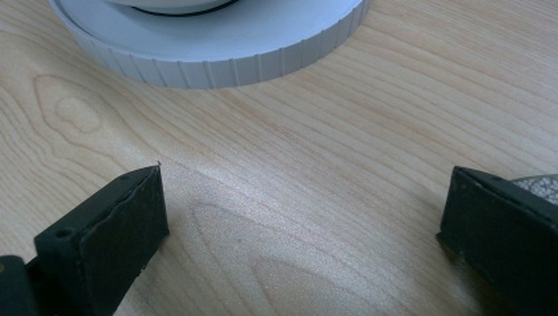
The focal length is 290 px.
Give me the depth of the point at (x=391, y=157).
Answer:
107 mm
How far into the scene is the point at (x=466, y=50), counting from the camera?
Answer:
133 mm
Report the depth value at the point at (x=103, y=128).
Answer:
114 mm
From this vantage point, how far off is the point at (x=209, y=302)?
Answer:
85 mm
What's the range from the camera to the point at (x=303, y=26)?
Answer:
122 mm
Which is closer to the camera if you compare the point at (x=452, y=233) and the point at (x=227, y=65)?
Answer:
the point at (x=452, y=233)
